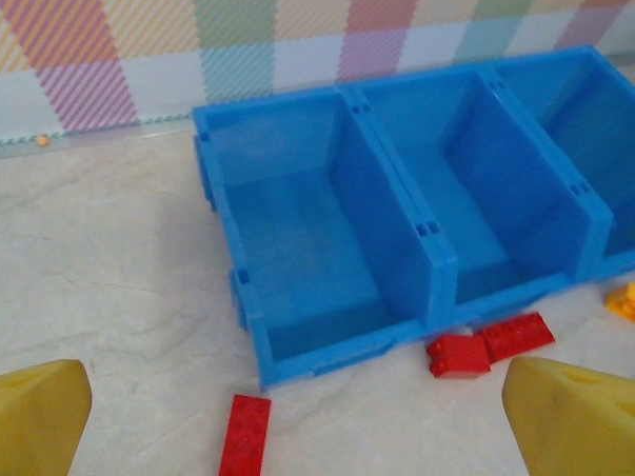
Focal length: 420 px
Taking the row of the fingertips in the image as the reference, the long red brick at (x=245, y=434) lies below it.
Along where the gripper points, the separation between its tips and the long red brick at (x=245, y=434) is 14.8 centimeters.
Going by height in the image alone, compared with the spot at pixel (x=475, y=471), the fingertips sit higher.
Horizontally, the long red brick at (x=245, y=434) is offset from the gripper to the left.
